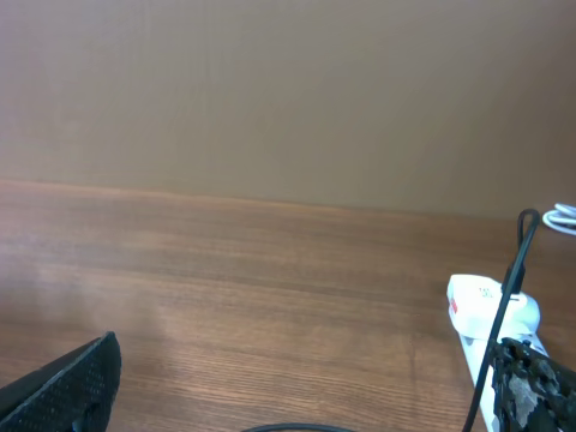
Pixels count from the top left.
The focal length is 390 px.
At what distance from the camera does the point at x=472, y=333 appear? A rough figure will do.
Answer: Approx. 32 centimetres
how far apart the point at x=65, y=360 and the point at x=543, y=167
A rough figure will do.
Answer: Approx. 65 centimetres
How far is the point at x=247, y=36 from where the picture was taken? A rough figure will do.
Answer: Approx. 55 centimetres
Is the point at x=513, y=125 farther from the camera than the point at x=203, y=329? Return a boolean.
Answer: True
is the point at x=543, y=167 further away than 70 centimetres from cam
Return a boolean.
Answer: False
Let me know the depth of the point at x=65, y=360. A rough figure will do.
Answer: Approx. 8 centimetres
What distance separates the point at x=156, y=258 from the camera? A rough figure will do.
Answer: Approx. 48 centimetres
